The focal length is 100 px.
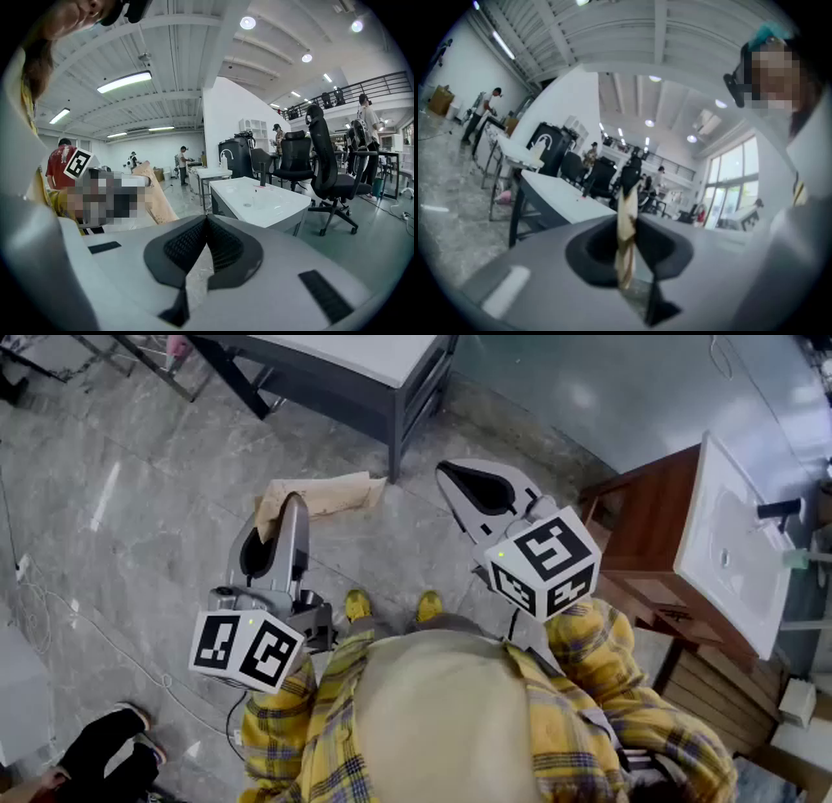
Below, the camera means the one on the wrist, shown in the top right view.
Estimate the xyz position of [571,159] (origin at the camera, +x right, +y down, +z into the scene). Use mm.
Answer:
(-906, -103, 1489)

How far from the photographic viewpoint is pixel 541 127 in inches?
49.31

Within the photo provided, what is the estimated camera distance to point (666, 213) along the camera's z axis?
2.747 m

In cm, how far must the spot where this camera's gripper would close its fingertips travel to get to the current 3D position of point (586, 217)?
45.6

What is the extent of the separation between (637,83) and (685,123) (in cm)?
396.1

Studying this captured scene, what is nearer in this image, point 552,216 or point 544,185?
point 552,216

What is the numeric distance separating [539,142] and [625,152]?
5873 mm

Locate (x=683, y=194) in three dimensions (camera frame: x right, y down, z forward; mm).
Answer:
(3738, 1885, 5704)

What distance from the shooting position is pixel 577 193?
73.6 centimetres

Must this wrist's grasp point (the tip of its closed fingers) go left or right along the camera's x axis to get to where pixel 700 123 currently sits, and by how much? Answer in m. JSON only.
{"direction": "right", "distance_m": 3.810}

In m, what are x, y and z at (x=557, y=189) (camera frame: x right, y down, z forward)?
(-0.481, 0.171, 0.595)

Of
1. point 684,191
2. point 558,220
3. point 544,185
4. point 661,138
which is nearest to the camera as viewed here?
point 558,220

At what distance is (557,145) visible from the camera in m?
1.323

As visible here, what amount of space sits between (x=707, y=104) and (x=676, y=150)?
3.434 m

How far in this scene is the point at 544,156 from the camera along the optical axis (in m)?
1.200

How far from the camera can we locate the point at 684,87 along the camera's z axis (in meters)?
3.662

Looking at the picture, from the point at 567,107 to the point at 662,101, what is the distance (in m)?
5.404

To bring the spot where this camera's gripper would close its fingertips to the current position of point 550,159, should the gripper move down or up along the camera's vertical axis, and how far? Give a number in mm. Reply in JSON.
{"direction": "up", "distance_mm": 148}

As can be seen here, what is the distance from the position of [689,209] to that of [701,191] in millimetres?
1278

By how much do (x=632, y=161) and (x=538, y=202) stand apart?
3.791ft

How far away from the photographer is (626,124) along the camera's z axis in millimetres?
7084

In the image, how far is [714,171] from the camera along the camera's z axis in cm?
443.9

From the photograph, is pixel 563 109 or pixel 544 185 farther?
pixel 563 109

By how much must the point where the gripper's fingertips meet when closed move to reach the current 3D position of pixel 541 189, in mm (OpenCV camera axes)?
(-477, 82, 324)

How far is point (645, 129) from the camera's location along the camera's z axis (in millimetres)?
6803

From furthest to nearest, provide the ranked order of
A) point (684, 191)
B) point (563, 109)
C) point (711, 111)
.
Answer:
point (684, 191) > point (711, 111) > point (563, 109)

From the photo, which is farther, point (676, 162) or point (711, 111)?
point (676, 162)
